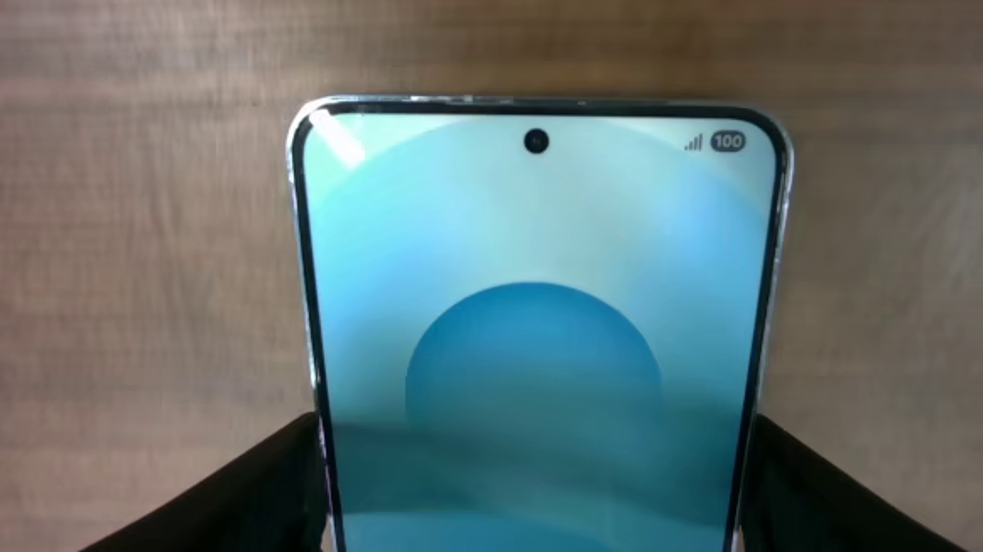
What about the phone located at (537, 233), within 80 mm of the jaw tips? Yes.
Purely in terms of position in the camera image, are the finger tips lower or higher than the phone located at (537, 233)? Lower.
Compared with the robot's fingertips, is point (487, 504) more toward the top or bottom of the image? Bottom.
